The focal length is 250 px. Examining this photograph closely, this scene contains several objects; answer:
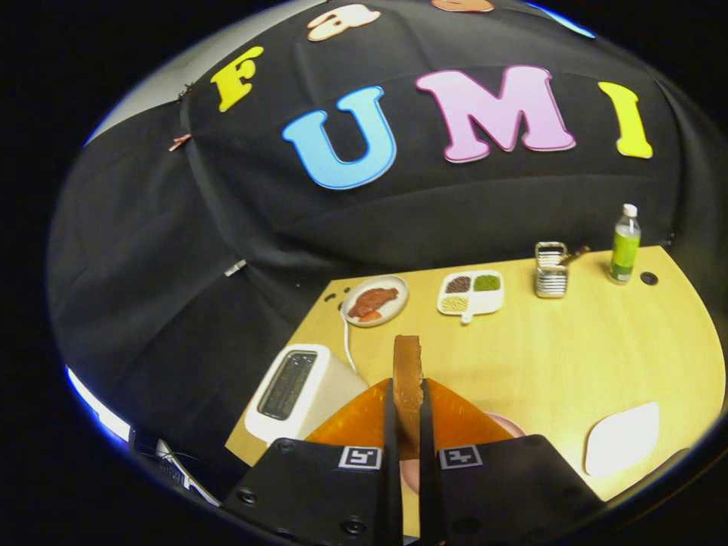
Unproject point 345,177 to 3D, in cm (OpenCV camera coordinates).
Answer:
(-6.2, -30.5, 65.4)

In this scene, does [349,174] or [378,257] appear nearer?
[349,174]

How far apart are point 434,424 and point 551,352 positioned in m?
0.397

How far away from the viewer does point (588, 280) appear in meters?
0.405

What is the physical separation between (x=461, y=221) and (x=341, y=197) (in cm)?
35.3

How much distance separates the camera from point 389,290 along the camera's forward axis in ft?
2.234

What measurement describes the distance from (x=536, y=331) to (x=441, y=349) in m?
0.197

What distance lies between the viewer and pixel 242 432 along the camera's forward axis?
44.0cm

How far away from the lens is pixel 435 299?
1.967 feet

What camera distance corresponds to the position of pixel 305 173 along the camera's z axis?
0.681 m

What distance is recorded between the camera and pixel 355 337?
0.597 meters

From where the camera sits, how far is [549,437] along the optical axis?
0.678 feet

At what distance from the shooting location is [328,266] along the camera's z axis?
0.919 meters

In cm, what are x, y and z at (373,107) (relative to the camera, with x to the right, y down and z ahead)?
(-0.3, -47.4, 49.0)

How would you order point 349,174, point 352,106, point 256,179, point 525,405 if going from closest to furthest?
point 525,405 < point 352,106 < point 349,174 < point 256,179

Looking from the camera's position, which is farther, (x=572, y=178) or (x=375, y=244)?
(x=375, y=244)

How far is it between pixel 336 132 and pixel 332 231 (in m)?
0.362

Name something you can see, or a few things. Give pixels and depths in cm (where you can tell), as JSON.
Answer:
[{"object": "white tray", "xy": [622, 438]}, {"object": "white toaster", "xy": [298, 390], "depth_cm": 30.7}, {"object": "green bottle", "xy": [625, 244]}, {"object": "small wire rack", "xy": [550, 271]}, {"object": "wooden table", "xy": [586, 356], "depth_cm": 27.8}, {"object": "white divided dish", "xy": [471, 293], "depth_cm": 53.6}]
